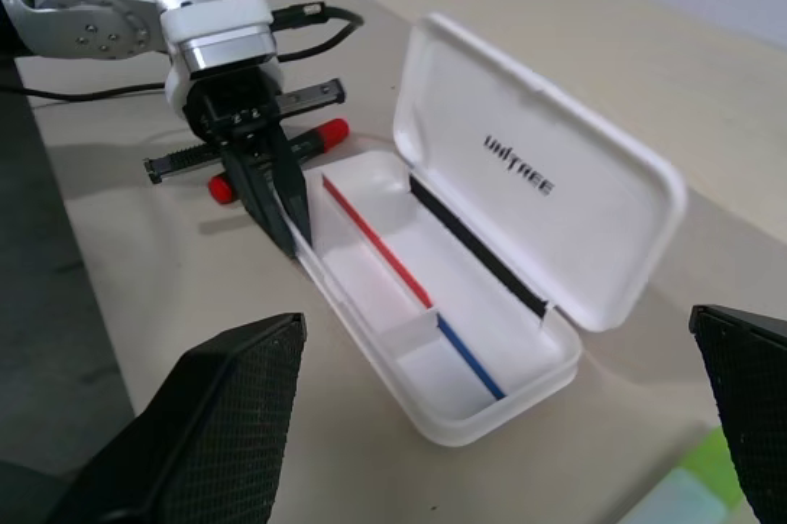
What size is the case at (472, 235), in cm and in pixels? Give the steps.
Physical span ≈ 15.2 cm
Edge pixels: (375, 365), (574, 100)
Span in pixels = √((574 - 375)² + (365 - 100)²) = 331 px
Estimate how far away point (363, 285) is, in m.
0.30
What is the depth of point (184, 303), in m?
0.28
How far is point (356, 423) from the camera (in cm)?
24.5
